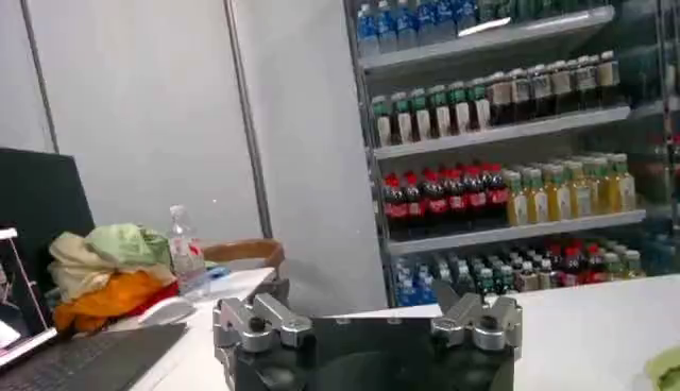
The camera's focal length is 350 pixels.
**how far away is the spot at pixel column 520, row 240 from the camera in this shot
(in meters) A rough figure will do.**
Maybe 1.47m.

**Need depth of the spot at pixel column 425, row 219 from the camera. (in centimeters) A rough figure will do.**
It's 132cm away.

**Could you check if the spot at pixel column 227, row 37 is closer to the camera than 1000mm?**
No

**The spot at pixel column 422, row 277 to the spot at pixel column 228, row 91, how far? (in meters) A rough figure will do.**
About 1.40m, straight-line.

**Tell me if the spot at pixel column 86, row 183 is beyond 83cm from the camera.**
Yes

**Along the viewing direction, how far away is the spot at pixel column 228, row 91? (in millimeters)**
Maybe 1914mm.

